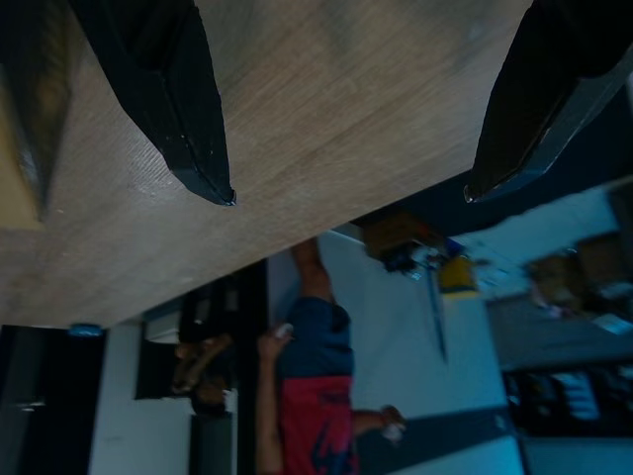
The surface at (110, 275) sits 59.9 cm from the camera.
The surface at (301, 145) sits 33.5 cm from the camera.
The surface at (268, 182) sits 38.6 cm from the camera.
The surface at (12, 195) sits 14.5 cm from the camera.
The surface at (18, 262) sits 53.1 cm from the camera.
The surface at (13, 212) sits 15.2 cm from the camera.
